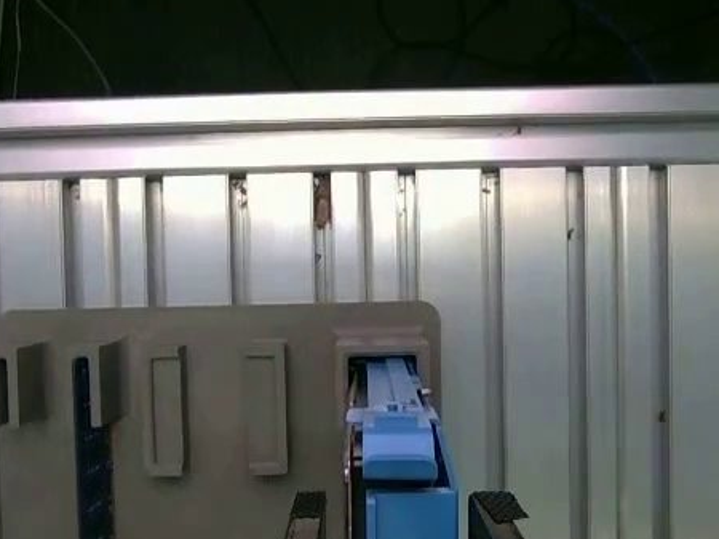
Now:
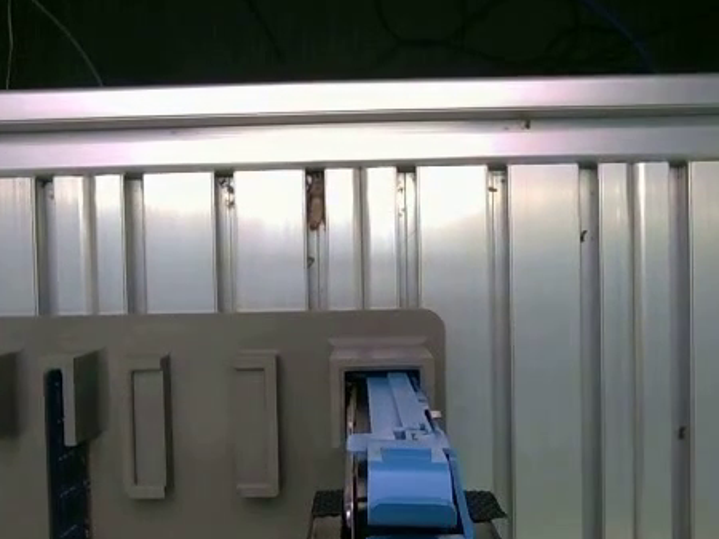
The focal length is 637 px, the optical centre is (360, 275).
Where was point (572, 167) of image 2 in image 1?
[560, 170]
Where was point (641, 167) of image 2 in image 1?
[624, 170]
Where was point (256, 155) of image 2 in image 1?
[267, 160]
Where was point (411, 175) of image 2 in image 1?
[411, 177]
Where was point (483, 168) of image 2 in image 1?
[477, 171]
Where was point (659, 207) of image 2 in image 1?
[640, 207]
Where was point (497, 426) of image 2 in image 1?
[490, 410]
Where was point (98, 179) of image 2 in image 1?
[121, 182]
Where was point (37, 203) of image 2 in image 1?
[64, 204]
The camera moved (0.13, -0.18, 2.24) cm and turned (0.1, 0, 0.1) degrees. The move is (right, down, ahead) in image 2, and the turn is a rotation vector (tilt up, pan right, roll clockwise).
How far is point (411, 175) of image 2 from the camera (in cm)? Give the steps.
Match in image 1: (411, 177)
Lens distortion: small
Without the rotation = (411, 177) rotated by (-0.1, 0, -0.1) degrees = (411, 178)
Disparity in y = 178 - 175 = 3 px, too small to triangulate
Depth by eye: about 28.2 cm
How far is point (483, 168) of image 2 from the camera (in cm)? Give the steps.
Match in image 1: (477, 171)
Lens distortion: small
Without the rotation = (477, 171) rotated by (-0.1, 0, -0.1) degrees = (477, 172)
Disparity in x = 477 - 483 = -6 px, too small to triangulate
Depth by eye: about 27.9 cm
